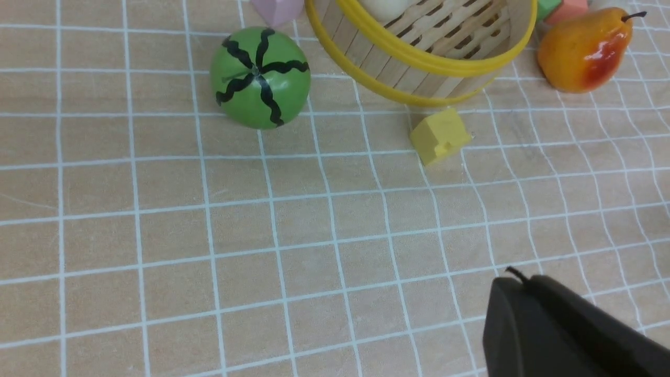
Judging by the image, how wide do you think the green toy watermelon is?
[a] 2.2 cm
[b] 7.5 cm
[c] 13.9 cm
[d] 4.1 cm
Answer: b
Can you see whether the basket or the green toy watermelon is farther from the camera?
[a] the green toy watermelon
[b] the basket
Answer: b
distance camera the glossy orange pear
[a] 47.3 cm
[b] 76.2 cm
[c] 29.4 cm
[d] 122.7 cm
Answer: a
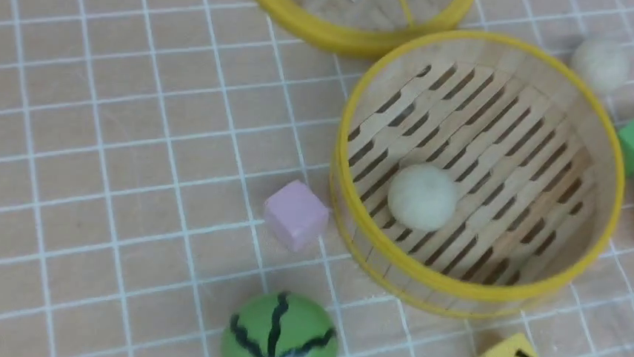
Judging by the image, how wide do you think the basket at [467, 104] is?
[a] 20.8 cm
[b] 33.4 cm
Answer: a
Can you see whether the green toy watermelon or the pink block at [296, 212] is farther from the camera?
[a] the green toy watermelon
[b] the pink block
Answer: b
distance camera the basket at [467, 104]
[a] 83.5 cm
[b] 127.2 cm
[c] 54.8 cm
[d] 36.0 cm
Answer: c
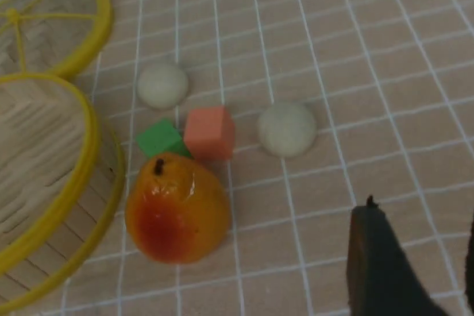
Judging by the image, how wide do you think the glossy orange pear is?
[a] 33.1 cm
[b] 3.9 cm
[c] 16.2 cm
[d] 8.0 cm
Answer: d
Can you see whether the basket at [14, 139] or the glossy orange pear is farther from the camera?
[a] the glossy orange pear
[b] the basket
Answer: b
